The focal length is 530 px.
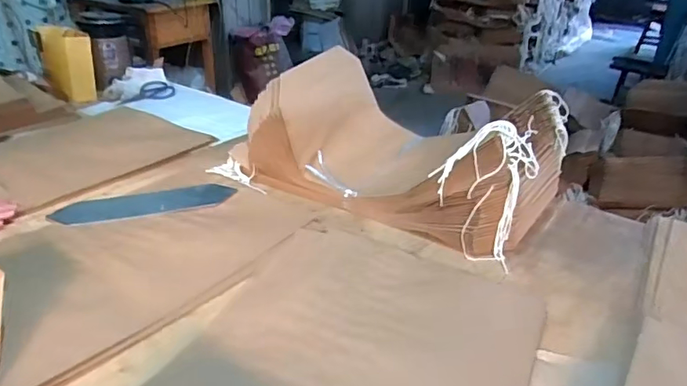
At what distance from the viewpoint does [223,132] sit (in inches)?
56.66

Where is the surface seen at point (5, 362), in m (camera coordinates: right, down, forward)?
(-0.397, 0.199, 0.619)

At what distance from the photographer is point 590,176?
2382 millimetres

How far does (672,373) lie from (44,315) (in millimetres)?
789

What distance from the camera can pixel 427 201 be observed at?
949mm

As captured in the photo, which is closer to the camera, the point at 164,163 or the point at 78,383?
the point at 78,383

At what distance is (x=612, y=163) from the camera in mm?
2343

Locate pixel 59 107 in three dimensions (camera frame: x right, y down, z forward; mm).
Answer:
(-781, -234, 1450)

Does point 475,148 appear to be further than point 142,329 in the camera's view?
Yes

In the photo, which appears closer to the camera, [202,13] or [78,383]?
[78,383]

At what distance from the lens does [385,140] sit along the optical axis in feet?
4.373

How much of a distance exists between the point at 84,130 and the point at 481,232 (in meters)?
1.029

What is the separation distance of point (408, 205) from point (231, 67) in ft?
6.995

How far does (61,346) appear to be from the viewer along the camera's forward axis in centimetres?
65.5

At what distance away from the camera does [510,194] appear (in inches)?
35.04

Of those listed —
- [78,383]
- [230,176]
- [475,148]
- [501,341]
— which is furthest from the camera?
[230,176]

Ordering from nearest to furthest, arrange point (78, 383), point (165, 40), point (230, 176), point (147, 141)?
point (78, 383), point (230, 176), point (147, 141), point (165, 40)

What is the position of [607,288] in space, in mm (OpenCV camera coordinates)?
(411, 148, 821)

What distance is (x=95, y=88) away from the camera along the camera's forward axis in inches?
64.20

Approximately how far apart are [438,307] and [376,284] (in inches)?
3.77

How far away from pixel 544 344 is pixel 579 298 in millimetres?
128

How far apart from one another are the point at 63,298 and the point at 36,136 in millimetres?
746

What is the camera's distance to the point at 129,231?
3.086ft
